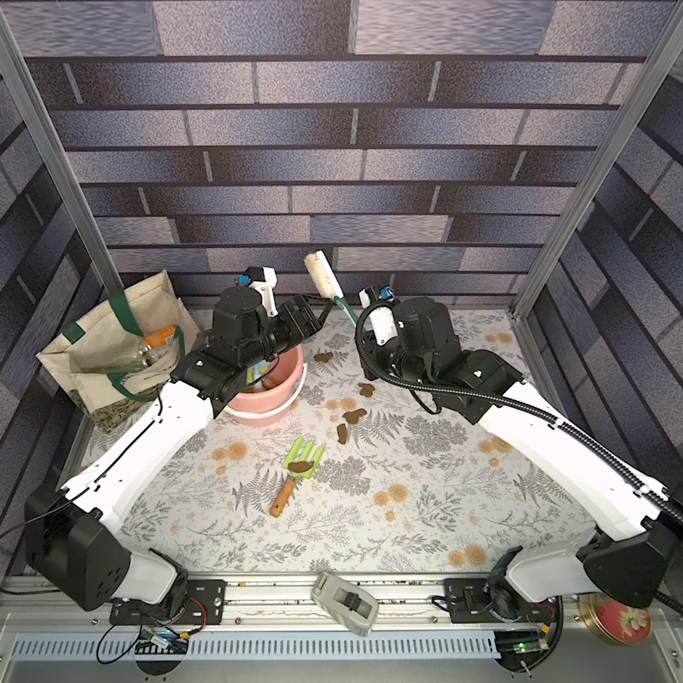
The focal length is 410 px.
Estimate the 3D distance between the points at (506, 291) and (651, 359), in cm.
48.6
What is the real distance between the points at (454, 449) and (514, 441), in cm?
49.4
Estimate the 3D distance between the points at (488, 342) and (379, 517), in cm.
59.7
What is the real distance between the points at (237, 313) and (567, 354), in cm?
93.7
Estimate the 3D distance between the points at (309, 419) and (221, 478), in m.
0.246
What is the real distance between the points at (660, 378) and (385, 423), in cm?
53.8
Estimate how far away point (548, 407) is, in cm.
47.5
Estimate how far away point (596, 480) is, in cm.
42.7
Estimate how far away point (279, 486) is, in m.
0.894
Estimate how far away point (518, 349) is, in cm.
115.0
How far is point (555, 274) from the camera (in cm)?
112.1
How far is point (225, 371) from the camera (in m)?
0.552
